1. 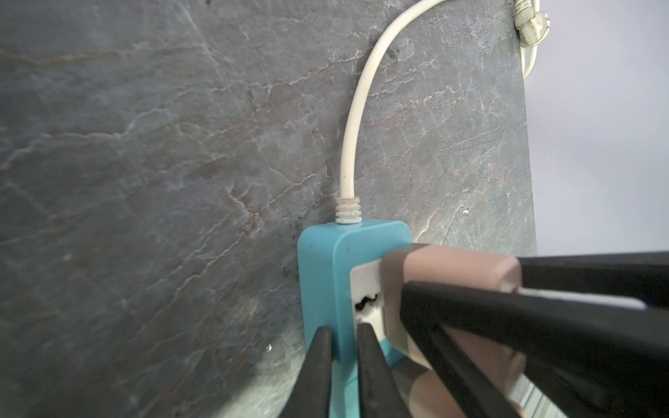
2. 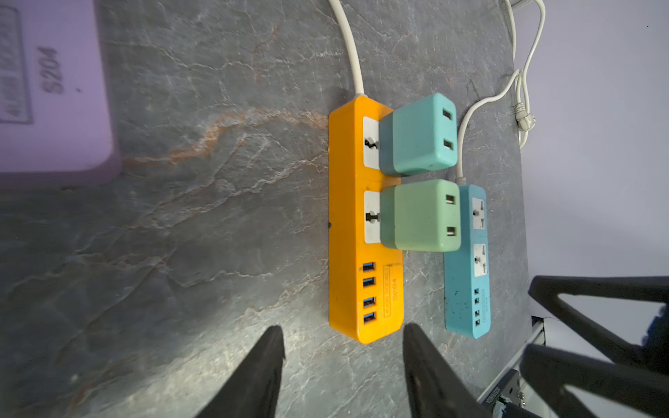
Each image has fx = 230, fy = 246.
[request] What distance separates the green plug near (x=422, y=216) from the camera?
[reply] 5.6 in.
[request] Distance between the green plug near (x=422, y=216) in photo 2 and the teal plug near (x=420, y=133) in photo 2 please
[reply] 1.9 in.
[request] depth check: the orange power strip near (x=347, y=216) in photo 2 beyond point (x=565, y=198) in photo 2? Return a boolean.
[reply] False
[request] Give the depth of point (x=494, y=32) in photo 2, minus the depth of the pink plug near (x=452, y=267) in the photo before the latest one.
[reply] 14.7 in.
